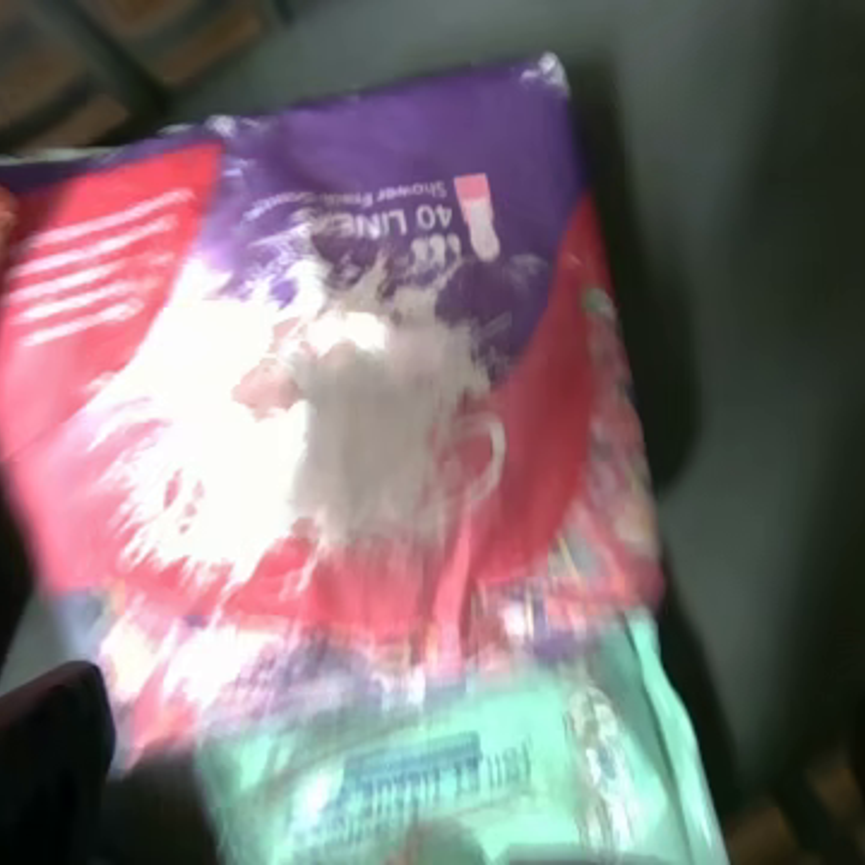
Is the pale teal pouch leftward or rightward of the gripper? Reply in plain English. Relative to the gripper, the pale teal pouch is on the right.
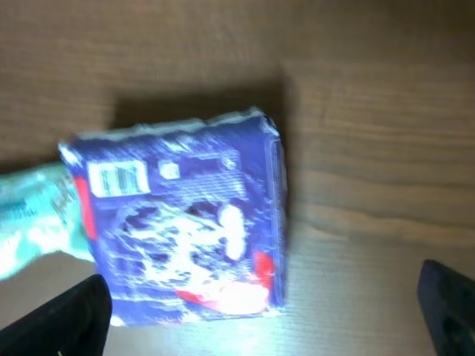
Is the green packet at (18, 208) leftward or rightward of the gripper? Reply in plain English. Relative to the gripper, the green packet at (18, 208) is on the left.
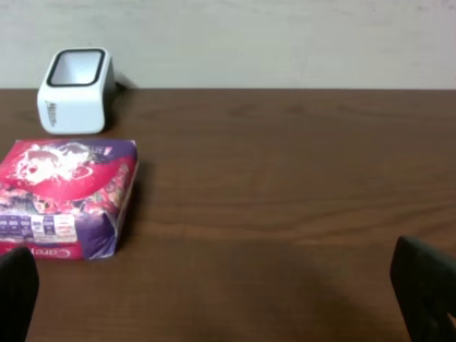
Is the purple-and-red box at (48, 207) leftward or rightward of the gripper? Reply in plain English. Relative to the gripper, the purple-and-red box is on the left.
